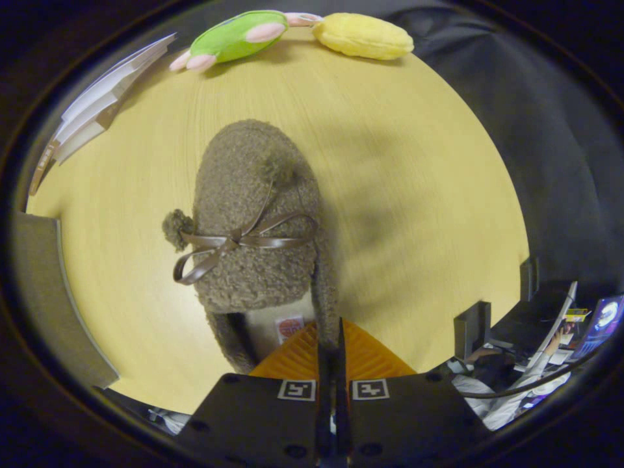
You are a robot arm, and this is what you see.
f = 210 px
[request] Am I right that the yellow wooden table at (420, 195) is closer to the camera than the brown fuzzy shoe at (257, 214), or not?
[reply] No
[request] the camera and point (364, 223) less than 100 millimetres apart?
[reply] No
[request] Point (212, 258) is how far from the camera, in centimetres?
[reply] Approx. 9.2 centimetres
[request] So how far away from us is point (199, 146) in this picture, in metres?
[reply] Approx. 0.177 metres
